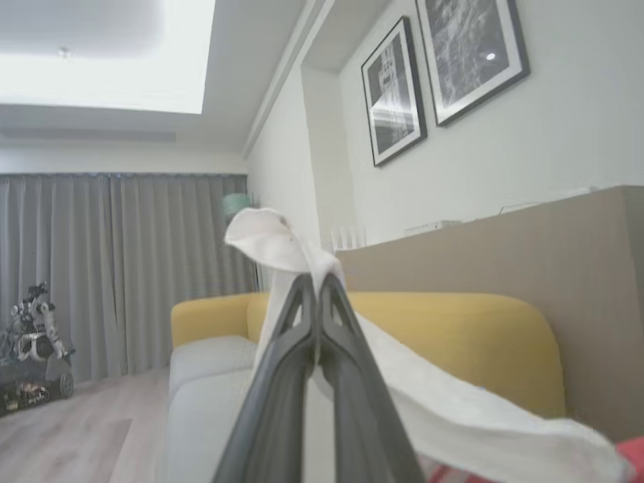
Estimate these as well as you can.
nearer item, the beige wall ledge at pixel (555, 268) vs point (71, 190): the beige wall ledge at pixel (555, 268)
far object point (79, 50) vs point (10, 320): point (10, 320)
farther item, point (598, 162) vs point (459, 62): point (459, 62)
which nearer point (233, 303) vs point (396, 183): point (396, 183)
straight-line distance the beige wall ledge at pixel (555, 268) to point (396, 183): 1.06 m
